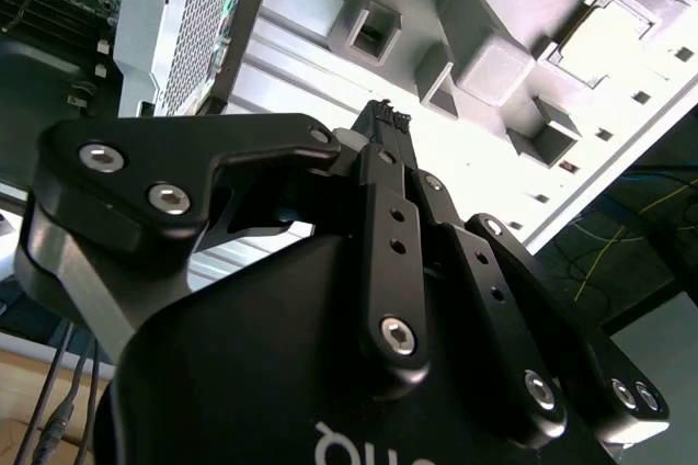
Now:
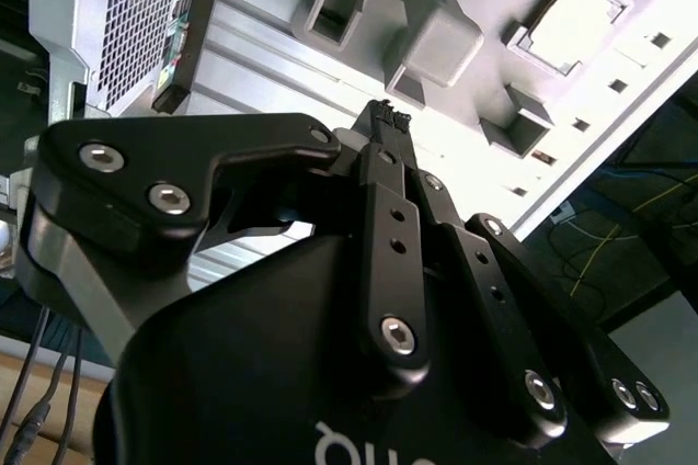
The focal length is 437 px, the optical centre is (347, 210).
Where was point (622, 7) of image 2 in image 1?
[650, 24]
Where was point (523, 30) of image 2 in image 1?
[553, 45]
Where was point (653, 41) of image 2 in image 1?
[677, 54]
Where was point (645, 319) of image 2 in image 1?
[650, 320]
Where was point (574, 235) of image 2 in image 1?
[580, 236]
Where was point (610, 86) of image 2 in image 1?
[634, 97]
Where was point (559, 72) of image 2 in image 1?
[586, 86]
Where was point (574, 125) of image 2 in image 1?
[597, 135]
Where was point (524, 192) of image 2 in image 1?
[546, 199]
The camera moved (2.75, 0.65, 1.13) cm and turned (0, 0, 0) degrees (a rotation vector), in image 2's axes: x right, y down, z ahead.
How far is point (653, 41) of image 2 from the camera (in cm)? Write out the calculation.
Same point in image 1: (677, 54)
Lens distortion: too large to triangulate
Depth by eye ≈ 32.2 cm
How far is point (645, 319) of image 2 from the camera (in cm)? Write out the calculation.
Same point in image 1: (650, 320)
Lens distortion: small
Corrected for the turn = (650, 320) rotated by (0, 0, 0) degrees = (650, 320)
Shift in x = 650 - 645 = 5 px, too small to triangulate
Depth by eye ≈ 165.4 cm
